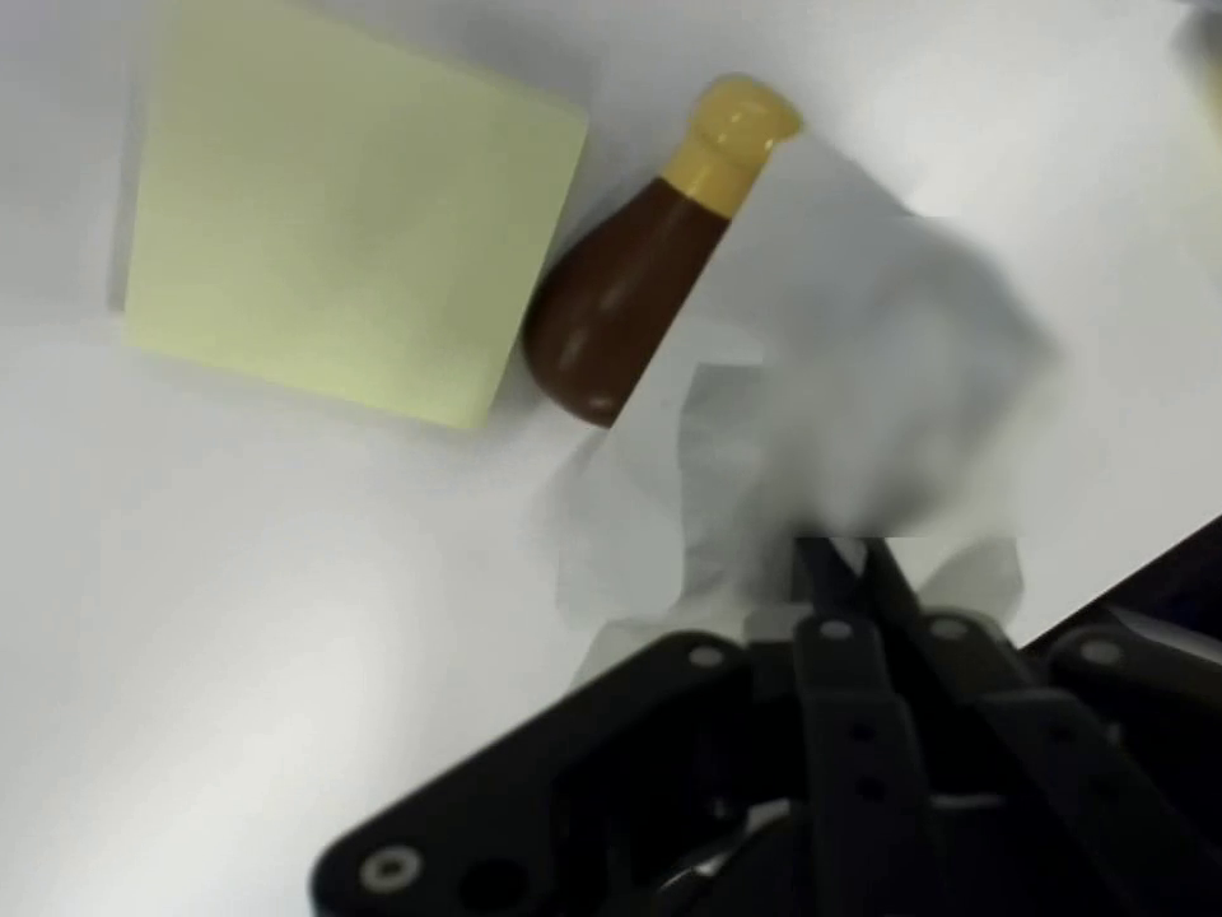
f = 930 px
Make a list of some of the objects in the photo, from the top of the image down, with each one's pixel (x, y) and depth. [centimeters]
- yellow sticky note pad: [326, 206]; 18.9 cm
- brown toy bottle: [592, 327]; 20.7 cm

